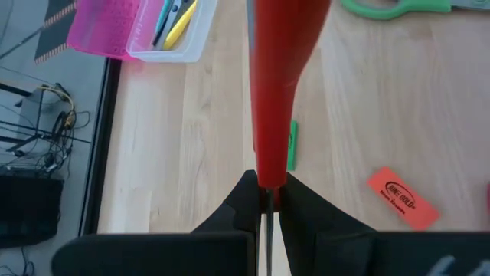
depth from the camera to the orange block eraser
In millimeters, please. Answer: It's roughly 184 mm from the lens.
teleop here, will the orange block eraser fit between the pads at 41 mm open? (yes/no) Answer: yes
